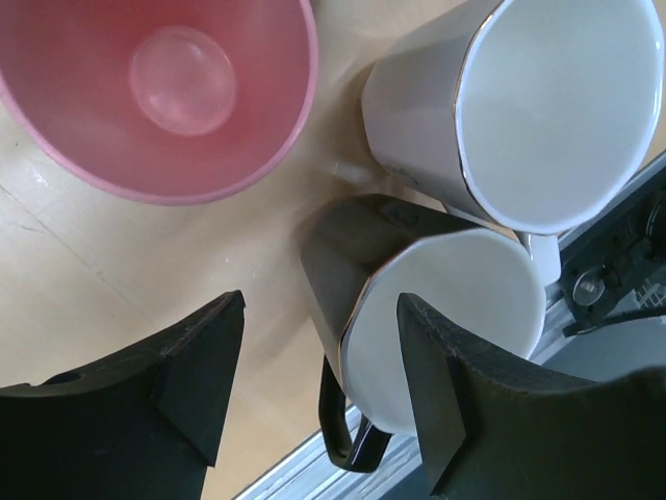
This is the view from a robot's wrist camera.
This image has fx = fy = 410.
**Question:** To slide the pink cup @ (168, 101) away from the centre of the photo, which side of it should you push on, left or right?
[1] left
[2] right
**Answer:** 2

**Question:** If I poke the right side of the pale-insided mug @ (512, 109), as seen in the image, does it move closer to the pink cup @ (168, 101)?
[1] no
[2] yes
**Answer:** 2

